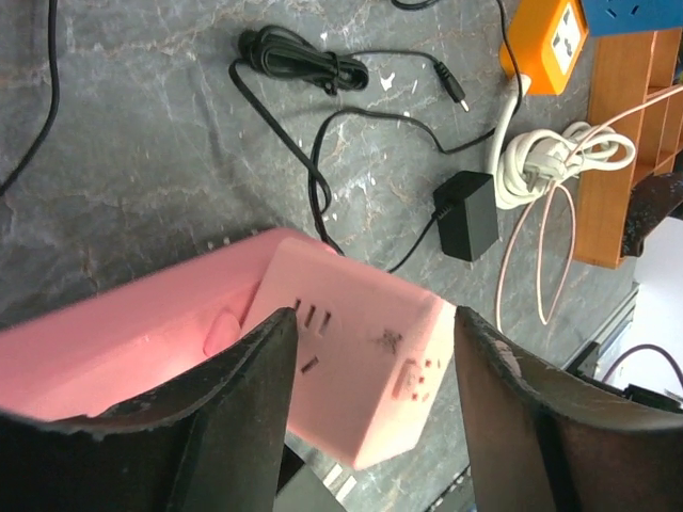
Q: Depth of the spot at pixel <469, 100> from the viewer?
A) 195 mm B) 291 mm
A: B
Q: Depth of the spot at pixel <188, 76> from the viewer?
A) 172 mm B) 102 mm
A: A
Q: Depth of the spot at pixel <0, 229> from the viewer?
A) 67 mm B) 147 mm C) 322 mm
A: B
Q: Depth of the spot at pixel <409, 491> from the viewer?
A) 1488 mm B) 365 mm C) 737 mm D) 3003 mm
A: B
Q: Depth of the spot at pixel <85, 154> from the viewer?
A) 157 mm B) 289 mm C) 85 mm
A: A
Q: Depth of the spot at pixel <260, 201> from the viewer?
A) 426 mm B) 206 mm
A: B
